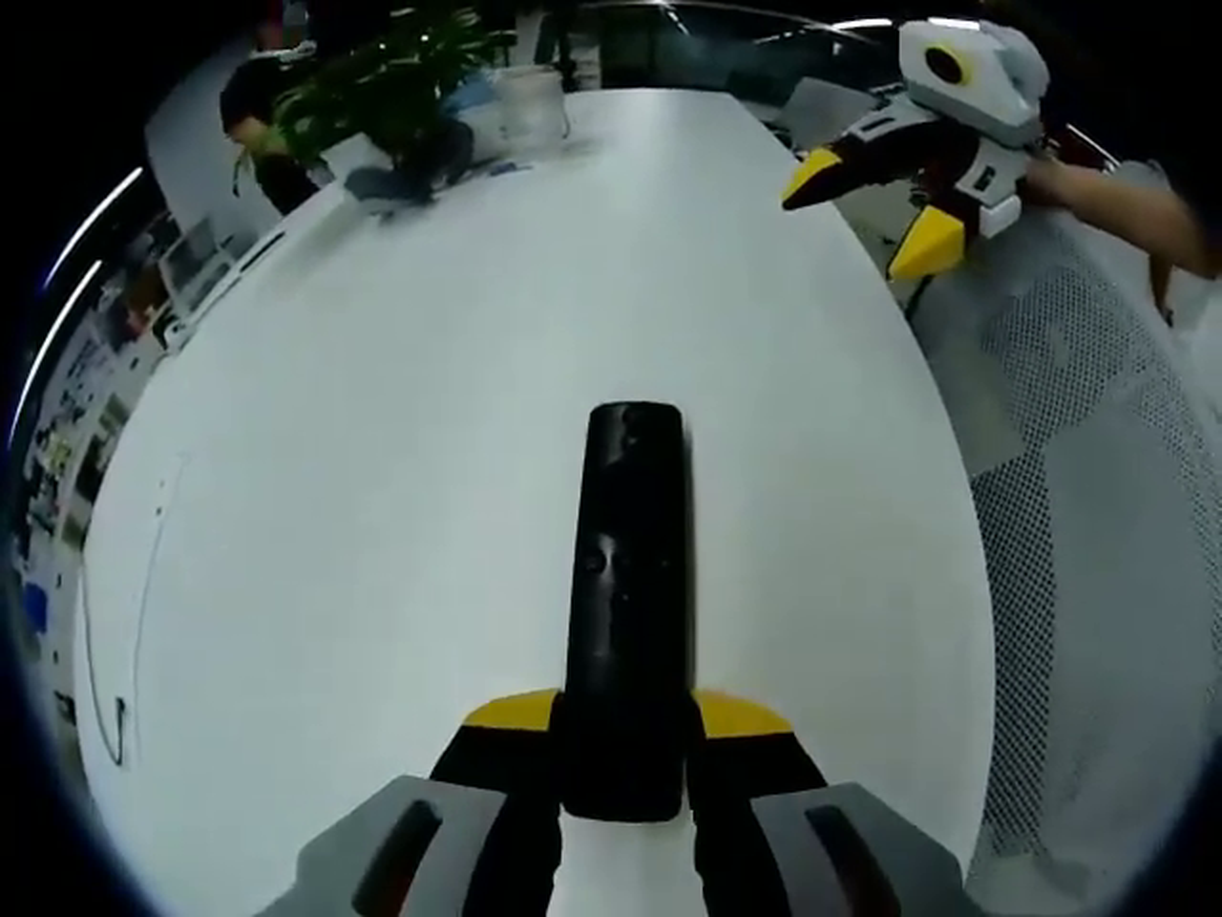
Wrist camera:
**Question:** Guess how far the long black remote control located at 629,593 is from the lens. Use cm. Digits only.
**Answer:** 11.5

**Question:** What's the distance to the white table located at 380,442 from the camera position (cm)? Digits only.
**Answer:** 17.5

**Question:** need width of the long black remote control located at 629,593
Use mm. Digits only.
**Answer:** 37

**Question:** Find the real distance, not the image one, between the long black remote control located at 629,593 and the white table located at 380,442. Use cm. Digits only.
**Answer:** 15.0

